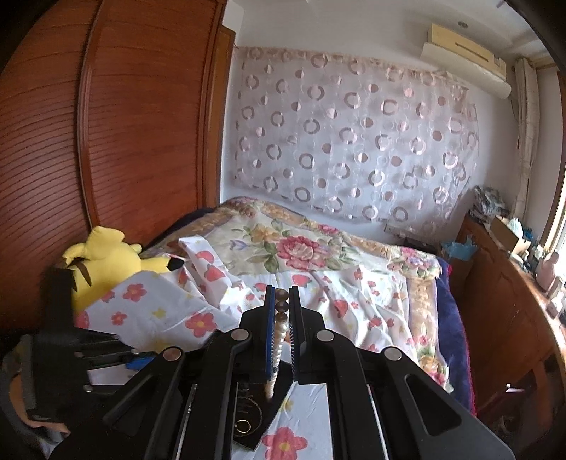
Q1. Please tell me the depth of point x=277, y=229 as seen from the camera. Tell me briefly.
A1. From the viewpoint of this photo, point x=277, y=229 is 1.21m away.

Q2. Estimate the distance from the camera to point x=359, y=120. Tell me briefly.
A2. The camera's distance to point x=359, y=120 comes out to 1.55m.

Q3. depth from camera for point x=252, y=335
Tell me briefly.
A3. In camera coordinates, point x=252, y=335 has a depth of 0.08m.

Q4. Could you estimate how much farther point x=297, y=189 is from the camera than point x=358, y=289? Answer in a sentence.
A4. Seen from the camera, point x=297, y=189 lies further off than point x=358, y=289 by about 1.19m.

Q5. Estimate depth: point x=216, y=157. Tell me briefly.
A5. From the lens, point x=216, y=157 is about 2.08m away.

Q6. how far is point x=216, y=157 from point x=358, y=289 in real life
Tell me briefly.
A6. Point x=216, y=157 lies at a distance from point x=358, y=289 of about 1.90m.

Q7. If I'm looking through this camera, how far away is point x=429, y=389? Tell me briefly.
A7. The depth of point x=429, y=389 is 0.04m.

